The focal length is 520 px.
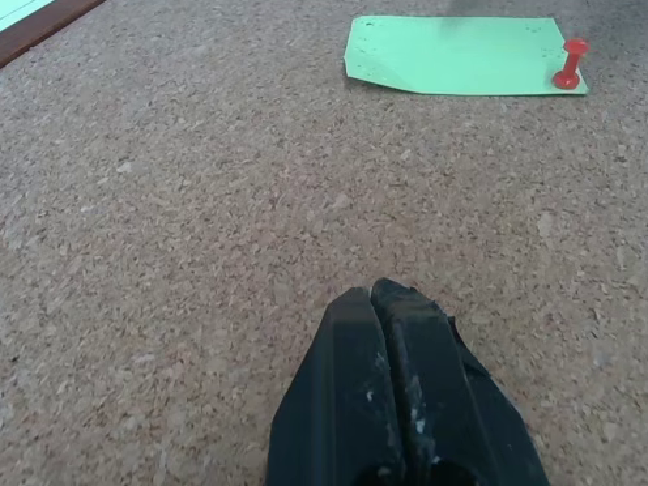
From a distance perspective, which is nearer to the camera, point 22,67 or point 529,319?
point 529,319

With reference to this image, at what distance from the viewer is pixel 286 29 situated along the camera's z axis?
19.6 cm

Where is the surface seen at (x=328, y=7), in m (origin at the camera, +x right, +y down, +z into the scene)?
(0.002, -0.094, 0.207)

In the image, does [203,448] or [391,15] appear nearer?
[203,448]

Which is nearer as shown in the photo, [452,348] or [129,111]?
[452,348]

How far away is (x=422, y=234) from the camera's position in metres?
0.122

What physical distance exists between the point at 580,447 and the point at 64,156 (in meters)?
0.147

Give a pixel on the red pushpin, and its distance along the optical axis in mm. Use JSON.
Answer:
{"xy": [570, 63], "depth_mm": 154}

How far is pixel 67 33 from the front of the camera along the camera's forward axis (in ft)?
0.664

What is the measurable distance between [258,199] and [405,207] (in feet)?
0.123

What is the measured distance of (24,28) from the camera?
0.203 m

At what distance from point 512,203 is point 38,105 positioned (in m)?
0.150

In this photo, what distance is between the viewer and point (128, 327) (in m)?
0.108

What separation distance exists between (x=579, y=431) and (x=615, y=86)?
0.119 meters

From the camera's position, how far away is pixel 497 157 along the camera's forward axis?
140 mm

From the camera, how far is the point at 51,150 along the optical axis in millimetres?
151

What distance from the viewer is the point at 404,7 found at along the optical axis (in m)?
0.205

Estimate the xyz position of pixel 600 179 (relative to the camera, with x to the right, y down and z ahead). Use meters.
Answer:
(0.072, -0.017, 0.132)
